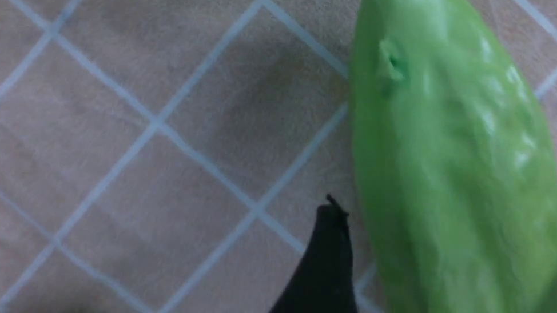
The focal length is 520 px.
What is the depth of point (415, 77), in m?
0.11
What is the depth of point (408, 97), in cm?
10.7
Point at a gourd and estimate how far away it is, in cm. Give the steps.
Pixel: (442, 158)
Endpoints: (354, 157), (545, 118)
Span in pixels = √((545 − 354)² + (157 − 118)²) = 195 px
True span ≈ 4.3 cm
Depth = focal length × true span / span in pixels = 520 × 4.3 / 195 = 11.5 cm
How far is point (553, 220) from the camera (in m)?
0.11
